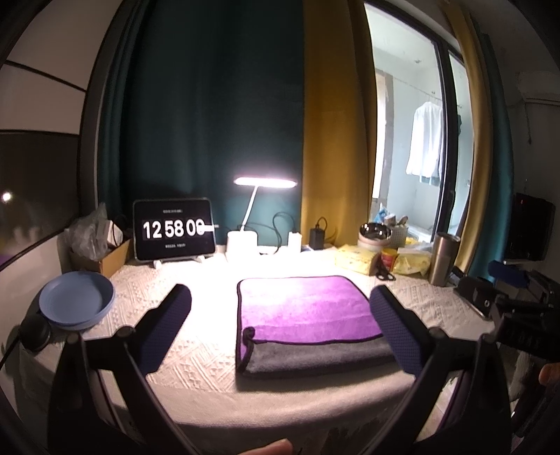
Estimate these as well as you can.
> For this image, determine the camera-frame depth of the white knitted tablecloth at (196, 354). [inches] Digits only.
10.8
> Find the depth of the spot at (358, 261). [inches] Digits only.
23.2
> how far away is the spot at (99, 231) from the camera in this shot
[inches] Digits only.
15.1
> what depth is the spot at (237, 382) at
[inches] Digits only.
9.3
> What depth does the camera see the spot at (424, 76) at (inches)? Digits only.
68.0
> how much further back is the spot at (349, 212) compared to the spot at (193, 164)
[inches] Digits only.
4.3
